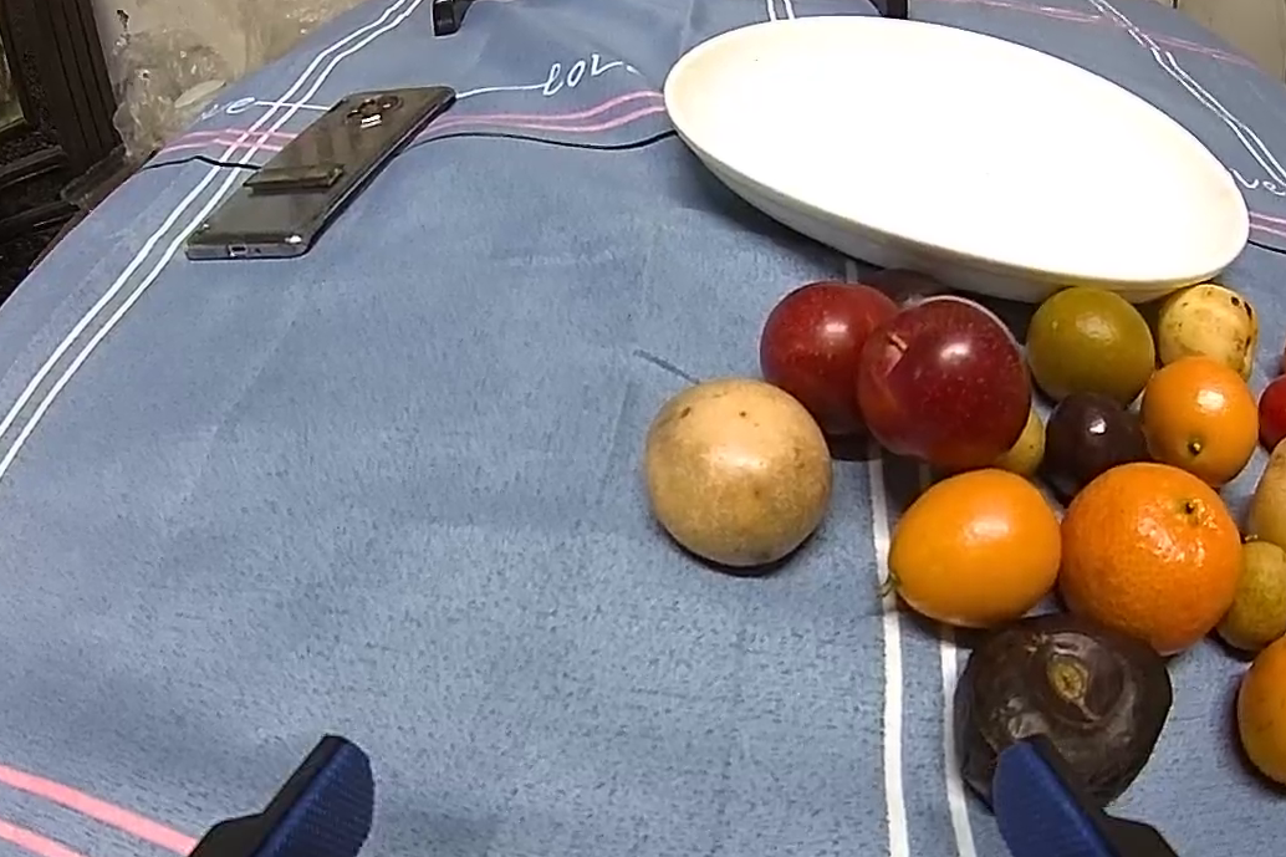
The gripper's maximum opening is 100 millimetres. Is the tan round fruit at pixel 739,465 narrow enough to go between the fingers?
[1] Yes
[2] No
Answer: 1
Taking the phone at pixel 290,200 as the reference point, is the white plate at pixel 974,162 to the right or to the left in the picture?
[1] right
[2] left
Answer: 1
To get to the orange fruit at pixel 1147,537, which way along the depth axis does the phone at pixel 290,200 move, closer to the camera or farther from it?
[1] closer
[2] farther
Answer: 1
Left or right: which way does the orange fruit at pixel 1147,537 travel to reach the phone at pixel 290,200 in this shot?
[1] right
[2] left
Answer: 2
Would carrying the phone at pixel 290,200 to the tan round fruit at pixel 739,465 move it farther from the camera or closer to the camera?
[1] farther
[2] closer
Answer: 2
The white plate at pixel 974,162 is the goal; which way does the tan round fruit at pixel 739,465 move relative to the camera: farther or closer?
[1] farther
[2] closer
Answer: 1
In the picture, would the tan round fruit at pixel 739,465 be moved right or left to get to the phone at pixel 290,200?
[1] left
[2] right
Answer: 1
